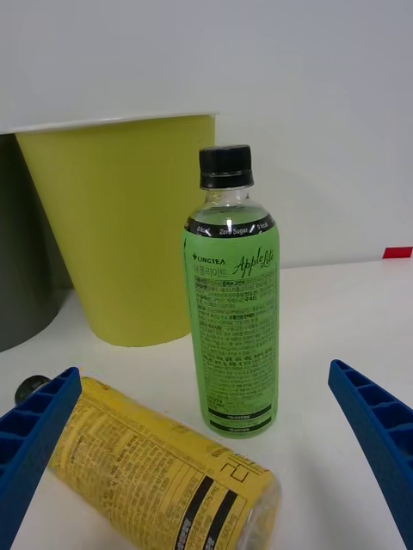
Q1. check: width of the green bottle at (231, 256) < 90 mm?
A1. yep

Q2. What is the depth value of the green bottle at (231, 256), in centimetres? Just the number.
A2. 19

